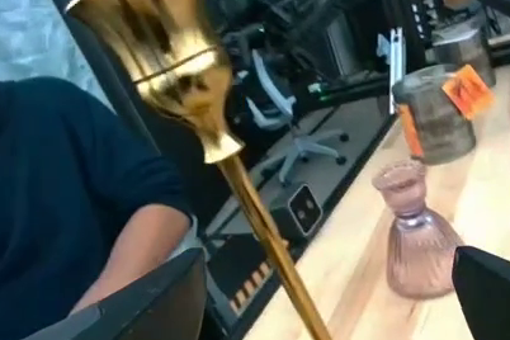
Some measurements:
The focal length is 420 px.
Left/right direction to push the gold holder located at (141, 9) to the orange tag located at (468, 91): right.
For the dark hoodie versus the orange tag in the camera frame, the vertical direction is down.
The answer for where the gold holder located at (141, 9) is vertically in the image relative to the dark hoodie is up.
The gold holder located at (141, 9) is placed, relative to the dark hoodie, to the right in this shot.
